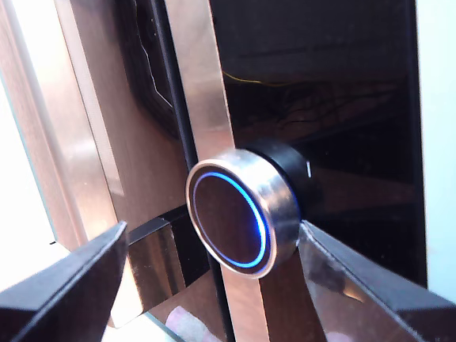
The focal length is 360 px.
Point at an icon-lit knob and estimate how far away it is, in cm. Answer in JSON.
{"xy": [242, 199], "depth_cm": 12.9}
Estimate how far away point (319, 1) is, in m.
0.101
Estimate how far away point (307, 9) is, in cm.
10.4
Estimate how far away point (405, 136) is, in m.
0.097
